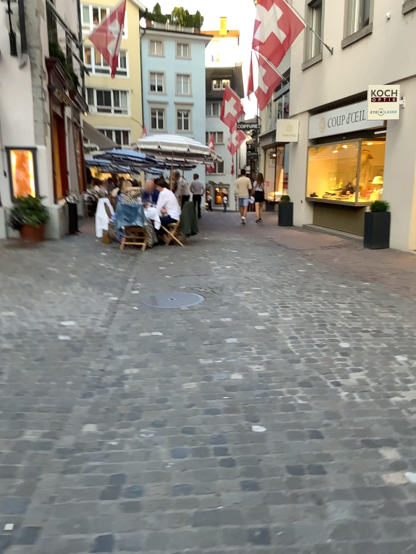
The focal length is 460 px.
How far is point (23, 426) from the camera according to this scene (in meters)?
2.52

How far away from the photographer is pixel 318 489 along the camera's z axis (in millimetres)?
2000

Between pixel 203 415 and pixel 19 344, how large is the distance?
1.84 metres

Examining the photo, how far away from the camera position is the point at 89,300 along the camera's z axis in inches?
196

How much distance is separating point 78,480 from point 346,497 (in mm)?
1188

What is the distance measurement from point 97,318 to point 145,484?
2559 millimetres

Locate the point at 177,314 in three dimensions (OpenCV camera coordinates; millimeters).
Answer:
(-294, 429, 4582)

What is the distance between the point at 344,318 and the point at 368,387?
5.01 feet

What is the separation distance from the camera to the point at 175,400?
2834 mm

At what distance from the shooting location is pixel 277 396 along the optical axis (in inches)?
112

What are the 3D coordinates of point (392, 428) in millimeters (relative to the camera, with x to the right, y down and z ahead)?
(1004, 855, 2486)

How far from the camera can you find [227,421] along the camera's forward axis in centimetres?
255

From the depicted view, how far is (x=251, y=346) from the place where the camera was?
12.2ft

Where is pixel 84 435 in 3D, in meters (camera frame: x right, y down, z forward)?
(-0.66, 0.88, 2.45)

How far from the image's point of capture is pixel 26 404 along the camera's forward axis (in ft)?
9.02

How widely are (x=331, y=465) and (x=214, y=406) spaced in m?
0.80

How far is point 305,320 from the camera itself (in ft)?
14.3

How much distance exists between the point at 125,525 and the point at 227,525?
40cm
